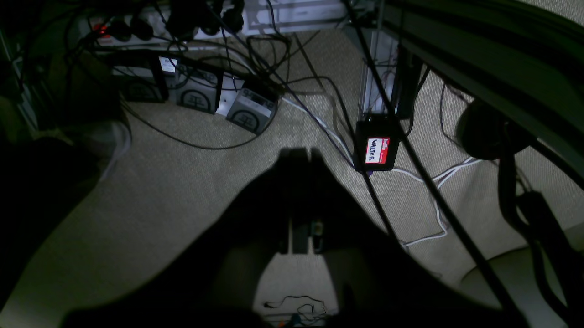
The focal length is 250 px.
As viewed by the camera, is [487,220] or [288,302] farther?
[288,302]

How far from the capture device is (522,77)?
0.16 meters

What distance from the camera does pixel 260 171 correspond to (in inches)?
29.98

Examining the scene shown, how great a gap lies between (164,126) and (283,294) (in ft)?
3.13

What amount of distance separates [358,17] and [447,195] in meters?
0.67

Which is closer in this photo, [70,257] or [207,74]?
[207,74]

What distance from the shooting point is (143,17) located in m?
0.43

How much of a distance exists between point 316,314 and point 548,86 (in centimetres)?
140.6

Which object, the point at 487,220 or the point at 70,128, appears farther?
the point at 487,220

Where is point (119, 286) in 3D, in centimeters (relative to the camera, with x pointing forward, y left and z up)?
(126.7, 91.5, -62.2)

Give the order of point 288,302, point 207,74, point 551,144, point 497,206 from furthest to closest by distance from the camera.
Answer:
point 288,302 > point 497,206 > point 207,74 > point 551,144

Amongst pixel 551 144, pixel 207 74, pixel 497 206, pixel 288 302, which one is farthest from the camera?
pixel 288 302

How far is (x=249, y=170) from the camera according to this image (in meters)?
0.76

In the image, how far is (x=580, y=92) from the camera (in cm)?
12.9

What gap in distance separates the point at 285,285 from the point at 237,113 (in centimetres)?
86.3

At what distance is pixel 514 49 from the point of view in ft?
0.55

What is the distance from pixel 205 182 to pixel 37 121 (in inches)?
16.80

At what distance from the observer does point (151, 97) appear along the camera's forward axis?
595mm

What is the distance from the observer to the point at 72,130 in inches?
24.70

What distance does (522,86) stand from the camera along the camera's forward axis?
0.543 ft

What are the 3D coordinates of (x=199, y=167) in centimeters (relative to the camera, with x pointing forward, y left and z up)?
(76.1, 30.0, -0.4)

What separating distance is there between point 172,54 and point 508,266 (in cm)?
140.9

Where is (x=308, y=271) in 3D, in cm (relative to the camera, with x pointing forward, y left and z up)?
(105.1, -5.0, -44.5)
